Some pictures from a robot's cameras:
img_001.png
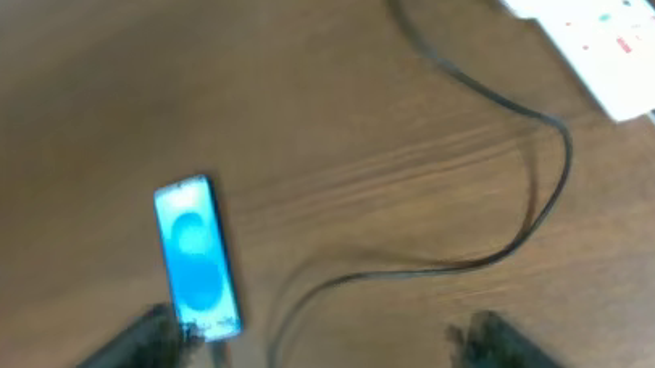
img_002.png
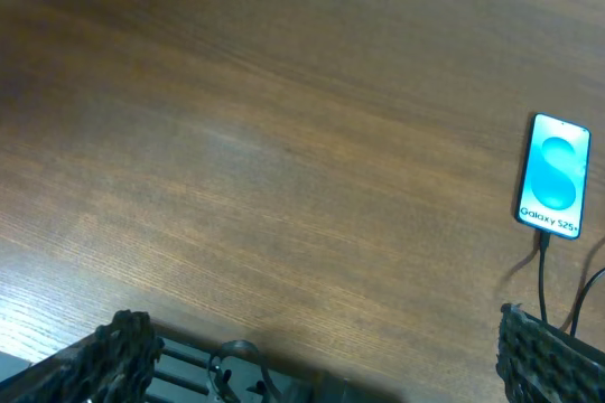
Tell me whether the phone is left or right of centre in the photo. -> right
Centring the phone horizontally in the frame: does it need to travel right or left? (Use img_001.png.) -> right
